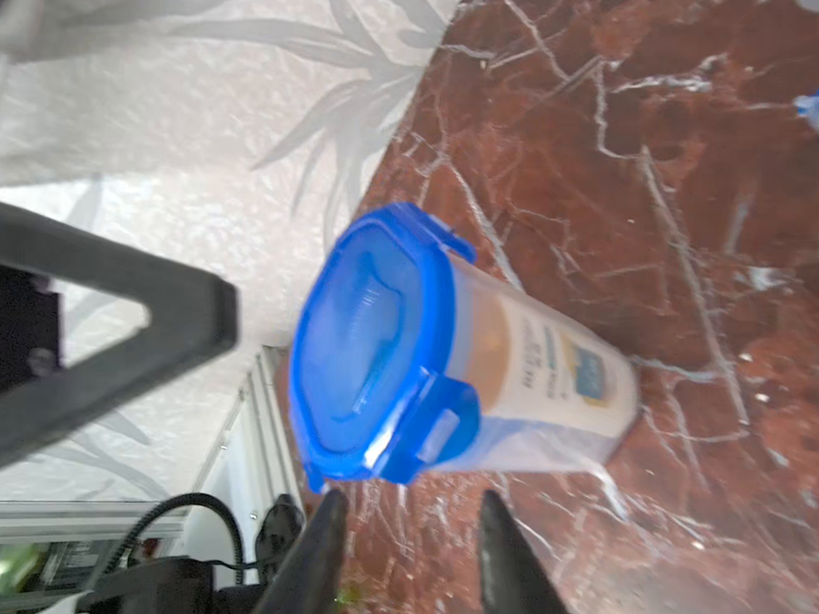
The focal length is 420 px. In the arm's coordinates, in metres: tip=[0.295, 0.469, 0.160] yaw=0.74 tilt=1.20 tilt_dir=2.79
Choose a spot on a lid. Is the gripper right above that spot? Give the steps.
Lid: at (382, 417)
Where the gripper would land: (675, 517)
Offset right in the picture ≈ -0.014 m
Offset up in the picture ≈ 0.021 m
Picture right, in the arm's axes = (cos(yaw), sin(yaw)) = (cos(0.74), sin(0.74)) = (0.738, 0.674)
Picture up, in the arm's axes = (-sin(yaw), cos(yaw)) = (-0.674, 0.738)
Move = offset right × picture right + offset up × picture up = -0.014 × (0.738, 0.674) + 0.021 × (-0.674, 0.738) = (-0.024, 0.006) m
Goal = tip + move = (0.295, 0.469) + (-0.024, 0.006) = (0.271, 0.475) m
Length of the move = √((-0.024)² + 0.006²) = 0.025 m
Lined up (within 0.02 m)? 0.025 ≥ 0.02, so no
